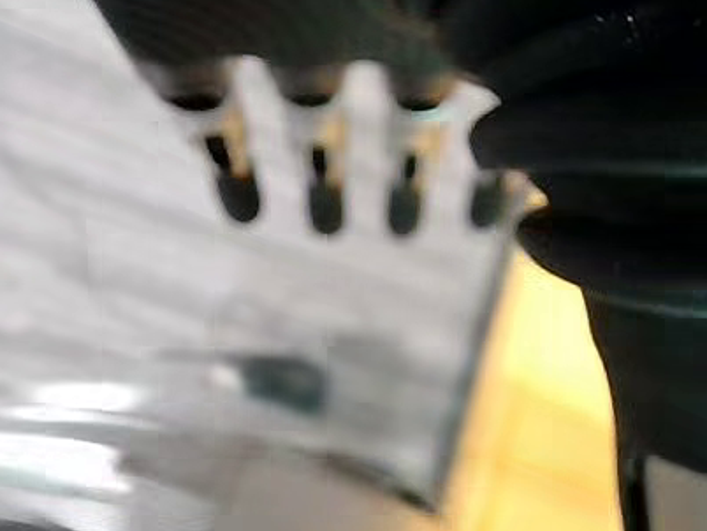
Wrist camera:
What's the distance from my viewpoint to the point at (452, 23)? 7.1 cm.
What's the camera's distance to the point at (551, 257)? 7.2 cm.
whats closer to the camera the point at (50, 155) or the point at (174, 9) The point at (174, 9).
Estimate how far from the lens the point at (625, 494) is. 8.0 cm.
does the point at (41, 296) sit further than 80 cm away from the lens No.
Report the point-to-point distance between the point at (174, 9) and the point at (67, 280). 49.9 cm.
